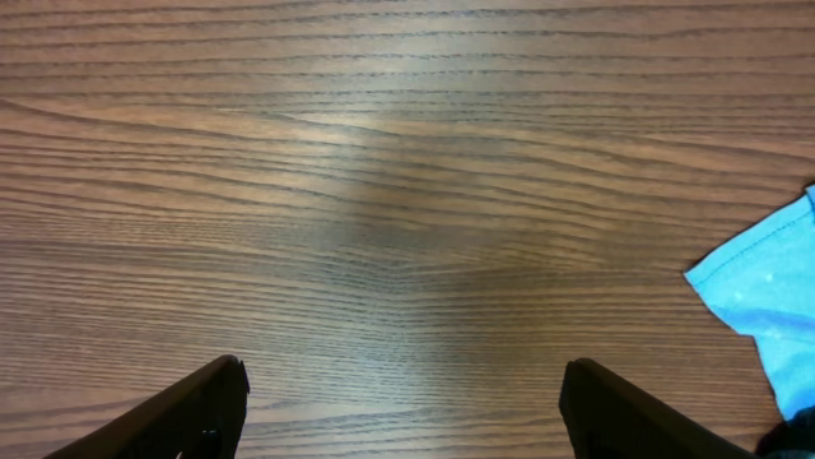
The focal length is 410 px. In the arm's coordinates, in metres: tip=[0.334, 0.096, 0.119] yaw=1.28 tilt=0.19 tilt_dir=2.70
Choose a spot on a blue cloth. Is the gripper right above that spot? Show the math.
Blue cloth: pixel (751, 279)
Going straight down, the gripper lands at: (398, 235)
Offset right in the image ≈ 0.191 m
Offset up in the image ≈ -0.022 m
Image right, in the arm's axes = (cos(yaw), sin(yaw)) = (cos(1.28), sin(1.28)) = (0.287, 0.958)
Image up, in the arm's axes = (-sin(yaw), cos(yaw)) = (-0.958, 0.287)
Move = offset right × image right + offset up × image up = 0.191 × (0.287, 0.958) + (-0.022) × (-0.958, 0.287) = (0.076, 0.177) m
Goal = tip + move = (0.334, 0.096) + (0.076, 0.177) = (0.410, 0.273) m
Length of the move = √(0.076² + 0.177²) = 0.193 m
Lined up (within 0.02 m)? 0.193 ≥ 0.02, so no
